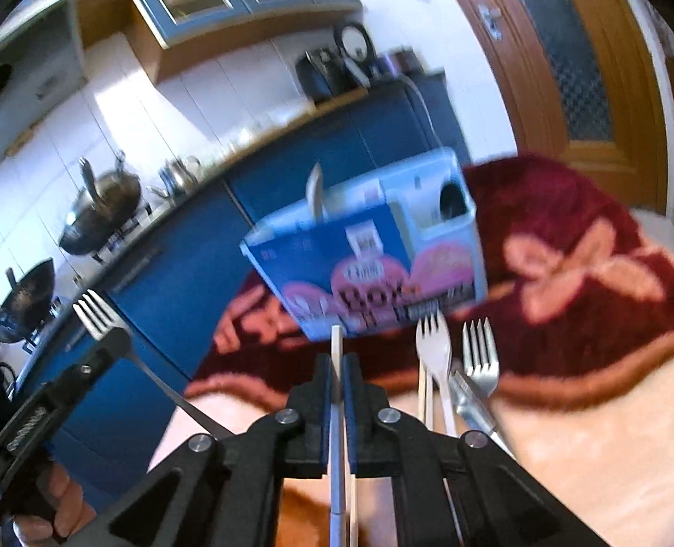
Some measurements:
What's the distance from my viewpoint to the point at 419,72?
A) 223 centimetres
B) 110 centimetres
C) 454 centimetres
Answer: B) 110 centimetres
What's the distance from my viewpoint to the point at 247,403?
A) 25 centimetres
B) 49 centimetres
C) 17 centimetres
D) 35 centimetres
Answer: A) 25 centimetres
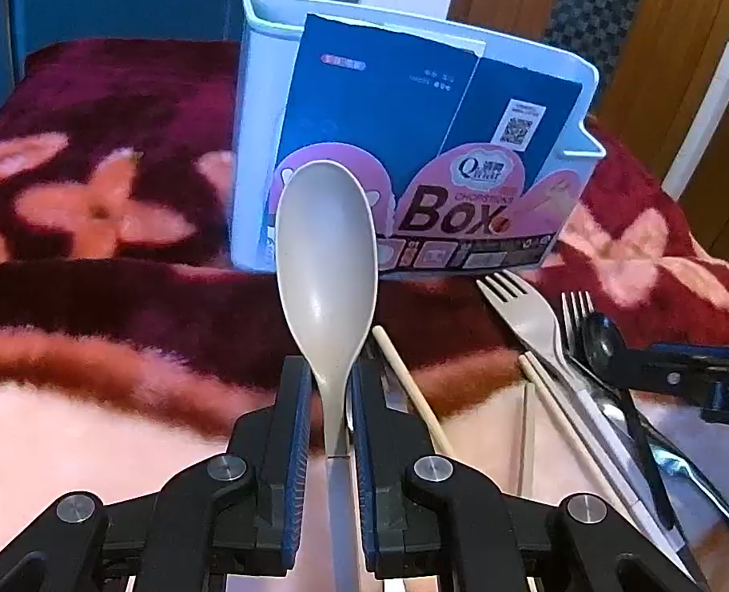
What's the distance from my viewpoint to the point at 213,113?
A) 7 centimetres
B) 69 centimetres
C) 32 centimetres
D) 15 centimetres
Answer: C) 32 centimetres
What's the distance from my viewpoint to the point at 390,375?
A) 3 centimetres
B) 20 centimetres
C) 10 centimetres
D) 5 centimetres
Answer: B) 20 centimetres
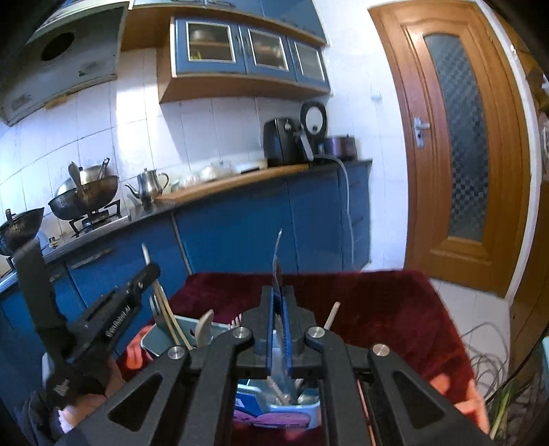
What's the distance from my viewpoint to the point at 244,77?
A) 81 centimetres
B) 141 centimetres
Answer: A) 81 centimetres
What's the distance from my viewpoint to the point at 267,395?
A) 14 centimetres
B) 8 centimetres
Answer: A) 14 centimetres
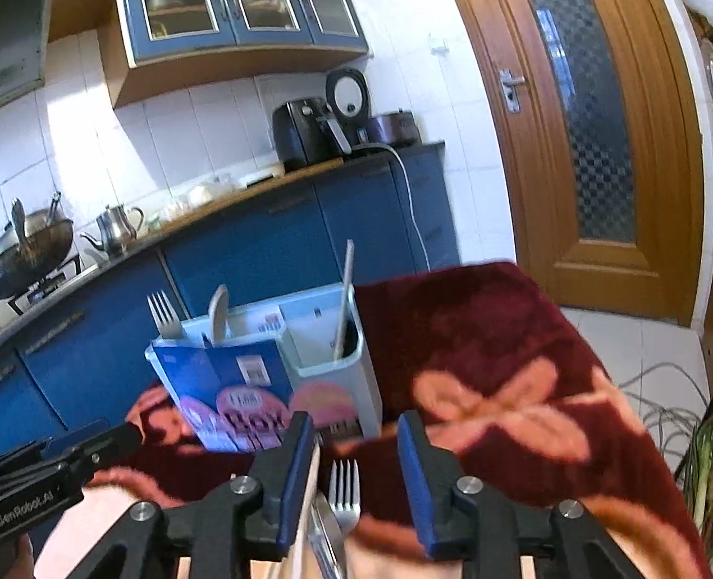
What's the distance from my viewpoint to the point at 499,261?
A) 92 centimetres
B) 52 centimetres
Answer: B) 52 centimetres
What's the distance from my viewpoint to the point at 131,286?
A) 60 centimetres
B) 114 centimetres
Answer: A) 60 centimetres
